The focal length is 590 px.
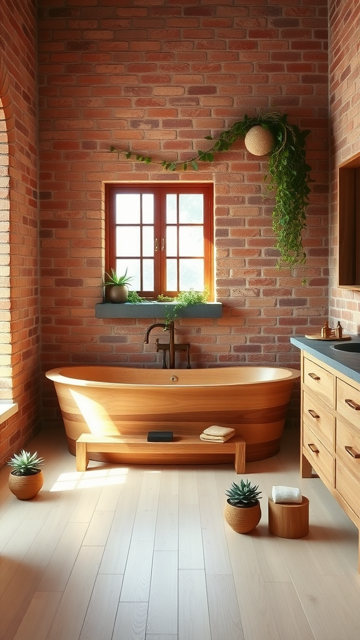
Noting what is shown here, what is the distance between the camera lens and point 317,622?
2174 mm

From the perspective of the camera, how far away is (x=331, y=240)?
4785 mm

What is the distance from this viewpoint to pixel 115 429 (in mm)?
4090

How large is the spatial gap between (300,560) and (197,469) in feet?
4.56

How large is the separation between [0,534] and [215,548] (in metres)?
1.07

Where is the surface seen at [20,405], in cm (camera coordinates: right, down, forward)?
(-116, 63, 433)

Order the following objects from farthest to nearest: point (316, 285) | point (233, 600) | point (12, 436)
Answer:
point (316, 285), point (12, 436), point (233, 600)

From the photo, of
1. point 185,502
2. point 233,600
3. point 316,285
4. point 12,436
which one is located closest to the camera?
point 233,600

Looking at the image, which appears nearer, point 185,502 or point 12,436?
point 185,502

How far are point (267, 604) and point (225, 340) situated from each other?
278 centimetres

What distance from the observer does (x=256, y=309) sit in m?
4.90

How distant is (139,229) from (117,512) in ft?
8.53

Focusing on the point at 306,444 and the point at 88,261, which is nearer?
the point at 306,444

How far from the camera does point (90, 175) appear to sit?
4863 mm

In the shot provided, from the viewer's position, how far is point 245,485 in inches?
117

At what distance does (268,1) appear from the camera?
4.76m

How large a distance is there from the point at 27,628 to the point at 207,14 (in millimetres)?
4504

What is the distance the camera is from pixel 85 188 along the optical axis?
4871 mm

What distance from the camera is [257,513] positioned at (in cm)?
294

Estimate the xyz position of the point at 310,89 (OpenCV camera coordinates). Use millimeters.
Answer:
(1059, -1871, 4809)

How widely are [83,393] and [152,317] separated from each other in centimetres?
104

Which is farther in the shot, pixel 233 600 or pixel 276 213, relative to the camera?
pixel 276 213

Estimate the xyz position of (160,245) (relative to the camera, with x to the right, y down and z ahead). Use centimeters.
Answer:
(-16, -63, 507)
